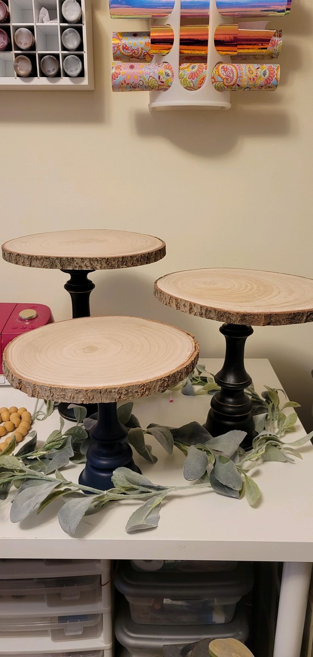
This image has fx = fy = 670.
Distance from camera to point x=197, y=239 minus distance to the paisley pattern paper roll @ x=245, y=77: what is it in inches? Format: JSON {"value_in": 7.7}
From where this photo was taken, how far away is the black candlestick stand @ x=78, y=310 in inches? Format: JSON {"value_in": 46.6}
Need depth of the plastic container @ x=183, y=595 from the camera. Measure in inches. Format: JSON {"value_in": 41.2}
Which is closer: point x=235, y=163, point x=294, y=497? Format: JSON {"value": "point x=294, y=497"}
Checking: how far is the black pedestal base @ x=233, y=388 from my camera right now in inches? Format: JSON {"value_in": 42.5}
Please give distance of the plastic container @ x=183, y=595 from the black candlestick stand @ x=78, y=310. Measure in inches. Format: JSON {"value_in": 19.8}
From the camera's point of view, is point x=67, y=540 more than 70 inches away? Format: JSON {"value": false}
